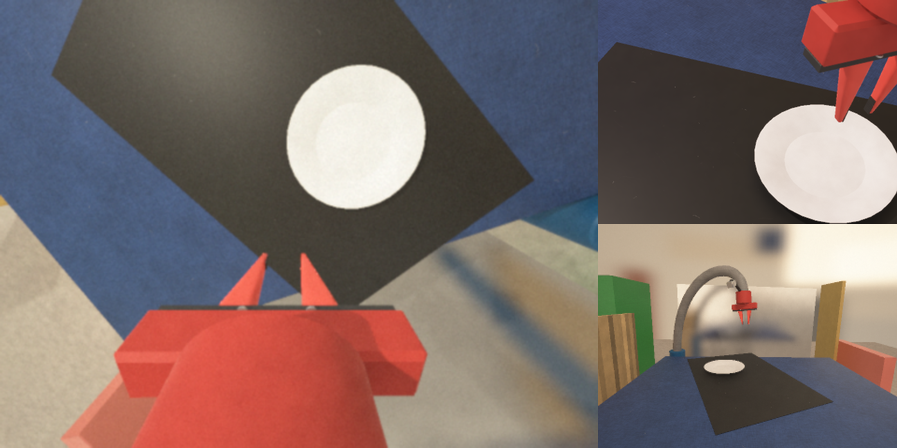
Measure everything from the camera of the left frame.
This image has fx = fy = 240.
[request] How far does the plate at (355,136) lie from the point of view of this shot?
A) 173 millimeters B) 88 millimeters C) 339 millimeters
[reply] C)
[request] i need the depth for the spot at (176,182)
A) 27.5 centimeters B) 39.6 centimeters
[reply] B)
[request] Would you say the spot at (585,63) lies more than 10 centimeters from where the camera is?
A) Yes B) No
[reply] A)
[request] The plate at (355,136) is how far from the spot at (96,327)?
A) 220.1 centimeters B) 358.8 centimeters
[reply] A)
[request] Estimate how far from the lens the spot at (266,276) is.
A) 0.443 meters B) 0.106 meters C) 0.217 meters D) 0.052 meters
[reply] A)
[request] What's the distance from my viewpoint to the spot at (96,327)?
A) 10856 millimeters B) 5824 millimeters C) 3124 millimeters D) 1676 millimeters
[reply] D)
